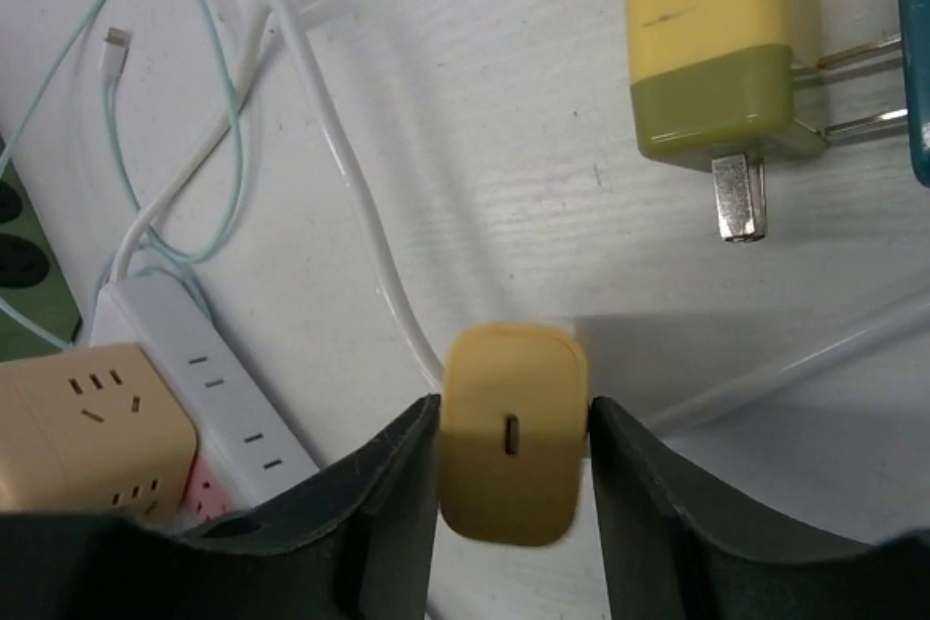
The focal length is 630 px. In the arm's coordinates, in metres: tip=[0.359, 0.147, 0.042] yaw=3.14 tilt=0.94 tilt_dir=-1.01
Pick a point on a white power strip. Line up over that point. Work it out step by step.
White power strip: pixel (251, 458)
Where the gripper would land: (577, 392)
Gap right in the picture ≈ -0.112 m
Gap up in the picture ≈ -0.032 m
Picture right, in the arm's axes = (cos(yaw), sin(yaw)) = (cos(3.14), sin(3.14)) = (-1.000, 0.002)
Picture up, in the arm's axes = (-sin(yaw), cos(yaw)) = (-0.002, -1.000)
Move = gap right × picture right + gap up × picture up = -0.112 × (-1.000, 0.002) + (-0.032) × (-0.002, -1.000) = (0.112, 0.032) m
New position = tip + move = (0.359, 0.147) + (0.112, 0.032) = (0.471, 0.179) m
Length of the move = √(0.112² + 0.032²) = 0.116 m
Lined up already (within 0.02 m)? 0.116 ≥ 0.02, so no
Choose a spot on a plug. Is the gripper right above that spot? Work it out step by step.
Plug: pixel (97, 437)
Where the gripper would land: (577, 392)
Gap right in the picture ≈ -0.135 m
Gap up in the picture ≈ -0.020 m
Picture right, in the arm's axes = (cos(yaw), sin(yaw)) = (cos(3.14), sin(3.14)) = (-1.000, 0.002)
Picture up, in the arm's axes = (-sin(yaw), cos(yaw)) = (-0.002, -1.000)
Move = gap right × picture right + gap up × picture up = -0.135 × (-1.000, 0.002) + (-0.020) × (-0.002, -1.000) = (0.135, 0.020) m
New position = tip + move = (0.359, 0.147) + (0.135, 0.020) = (0.494, 0.167) m
Length of the move = √(0.135² + 0.020²) = 0.136 m
Lined up (within 0.02 m)? 0.136 ≥ 0.02, so no
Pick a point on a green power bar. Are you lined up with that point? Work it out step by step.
Green power bar: pixel (34, 286)
Where the gripper would land: (577, 392)
Gap right in the picture ≈ -0.337 m
Gap up in the picture ≈ 0.022 m
Picture right, in the arm's axes = (cos(yaw), sin(yaw)) = (cos(3.14), sin(3.14)) = (-1.000, 0.002)
Picture up, in the arm's axes = (-sin(yaw), cos(yaw)) = (-0.002, -1.000)
Move = gap right × picture right + gap up × picture up = -0.337 × (-1.000, 0.002) + 0.022 × (-0.002, -1.000) = (0.337, -0.023) m
New position = tip + move = (0.359, 0.147) + (0.337, -0.023) = (0.696, 0.124) m
Length of the move = √(0.337² + (-0.023)²) = 0.338 m
Lined up (within 0.02 m)? 0.338 ≥ 0.02, so no
